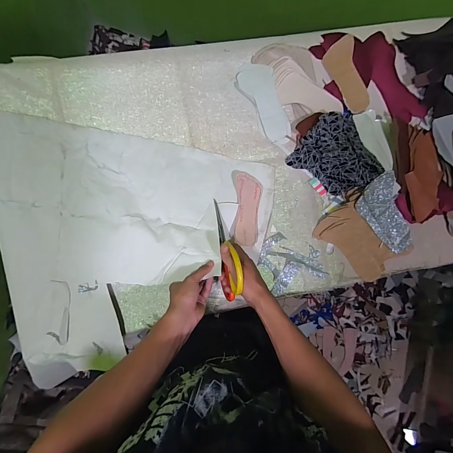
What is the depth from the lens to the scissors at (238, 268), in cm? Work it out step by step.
Edge pixels: (216, 201), (227, 300)
Physical size across the line of sight ~ 20.6 cm
Apparent size = sqrt((227 - 216)**2 + (300 - 201)**2) = 100 px
Focal length ~ 270 px
Depth = focal length * physical size / apparent size = 270 * 20.6 / 100 = 55.6 cm
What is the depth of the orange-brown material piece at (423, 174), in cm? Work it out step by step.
Edge pixels: (427, 131), (419, 222)
Physical size across the line of sight ~ 21.6 cm
Apparent size = sqrt((427 - 419)**2 + (222 - 131)**2) = 91 px
Depth = focal length * physical size / apparent size = 270 * 21.6 / 91 = 64.1 cm
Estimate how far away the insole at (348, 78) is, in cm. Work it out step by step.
Edge pixels: (339, 39), (358, 113)
Physical size across the line of sight ~ 17.9 cm
Apparent size = sqrt((358 - 339)**2 + (113 - 39)**2) = 76 px
Depth = focal length * physical size / apparent size = 270 * 17.9 / 76 = 63.6 cm
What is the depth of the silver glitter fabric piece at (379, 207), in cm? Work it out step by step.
Edge pixels: (377, 177), (399, 254)
Physical size across the line of sight ~ 18.2 cm
Apparent size = sqrt((399 - 377)**2 + (254 - 177)**2) = 80 px
Depth = focal length * physical size / apparent size = 270 * 18.2 / 80 = 61.4 cm
